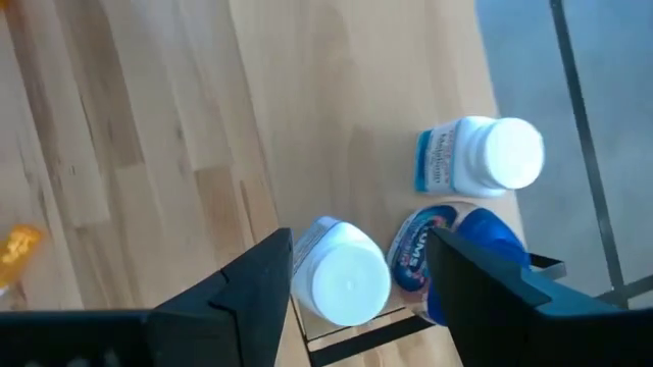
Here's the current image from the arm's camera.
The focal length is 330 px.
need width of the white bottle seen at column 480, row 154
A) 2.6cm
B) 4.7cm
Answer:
B
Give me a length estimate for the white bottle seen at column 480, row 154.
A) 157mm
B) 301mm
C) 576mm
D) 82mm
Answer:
D
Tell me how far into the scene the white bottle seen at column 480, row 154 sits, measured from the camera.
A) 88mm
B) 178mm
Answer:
B
